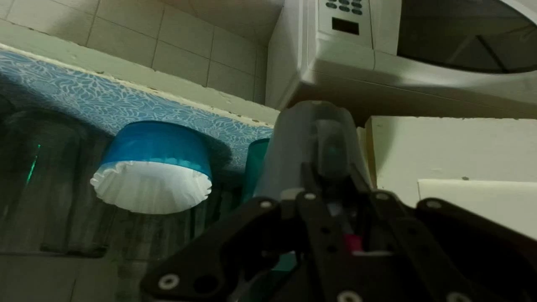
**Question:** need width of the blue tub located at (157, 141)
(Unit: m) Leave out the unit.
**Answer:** 0.107

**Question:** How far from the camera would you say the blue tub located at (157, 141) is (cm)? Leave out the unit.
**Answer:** 30.4

